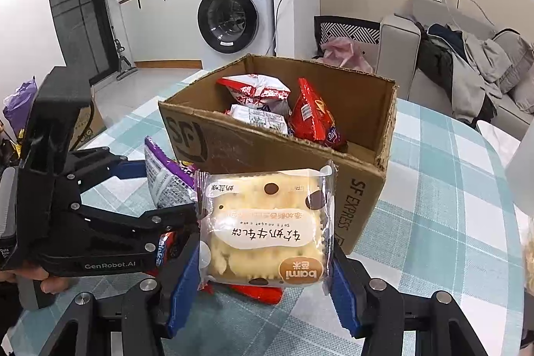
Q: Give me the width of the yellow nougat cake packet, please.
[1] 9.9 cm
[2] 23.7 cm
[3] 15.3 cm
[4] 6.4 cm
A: [4] 6.4 cm
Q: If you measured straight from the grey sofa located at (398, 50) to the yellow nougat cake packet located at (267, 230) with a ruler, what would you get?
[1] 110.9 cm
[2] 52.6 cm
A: [1] 110.9 cm
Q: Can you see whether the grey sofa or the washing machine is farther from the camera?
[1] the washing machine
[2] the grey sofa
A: [1] the washing machine
